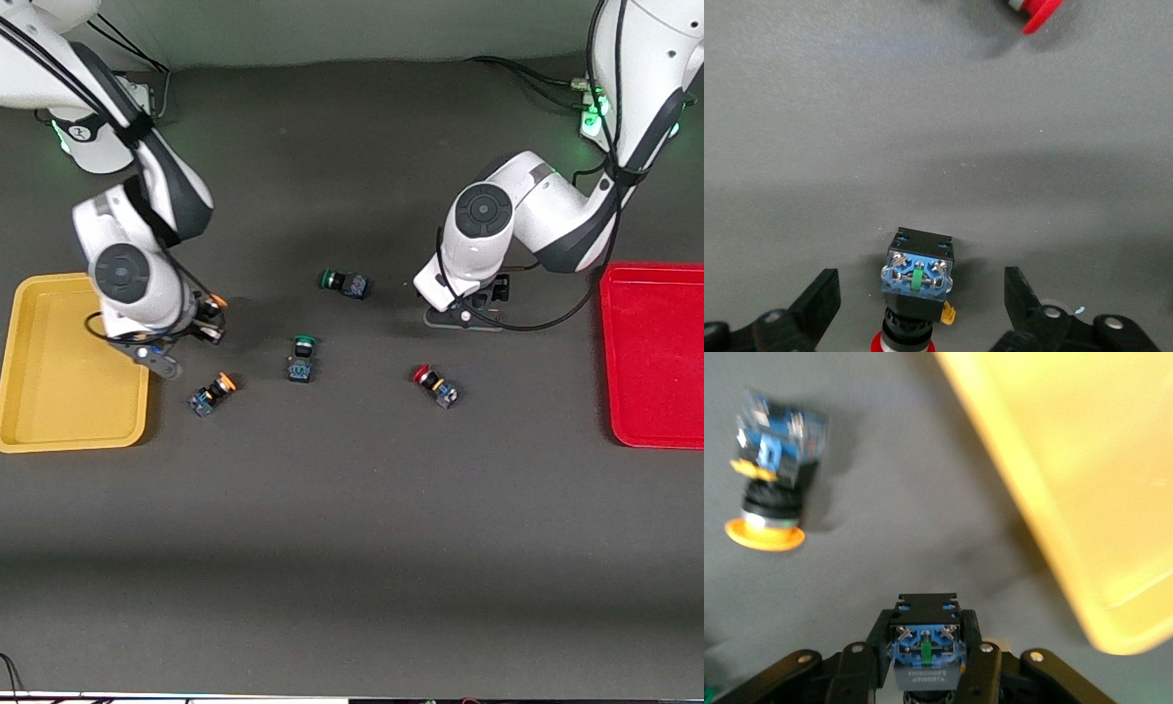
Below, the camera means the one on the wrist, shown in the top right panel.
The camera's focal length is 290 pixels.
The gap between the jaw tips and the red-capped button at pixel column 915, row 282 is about 21 millimeters.
